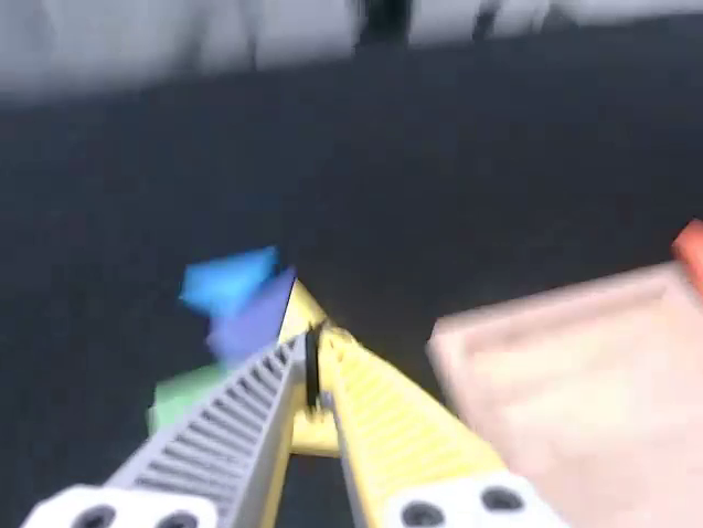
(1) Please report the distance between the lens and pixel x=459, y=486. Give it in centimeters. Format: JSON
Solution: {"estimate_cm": 7.6}
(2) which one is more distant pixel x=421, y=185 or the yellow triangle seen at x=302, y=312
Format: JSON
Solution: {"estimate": "pixel x=421, y=185"}
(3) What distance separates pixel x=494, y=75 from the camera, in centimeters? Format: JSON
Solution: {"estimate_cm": 35.1}
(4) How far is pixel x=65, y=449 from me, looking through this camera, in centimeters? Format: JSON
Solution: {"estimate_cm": 19.6}
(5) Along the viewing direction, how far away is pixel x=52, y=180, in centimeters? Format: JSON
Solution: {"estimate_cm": 31.1}
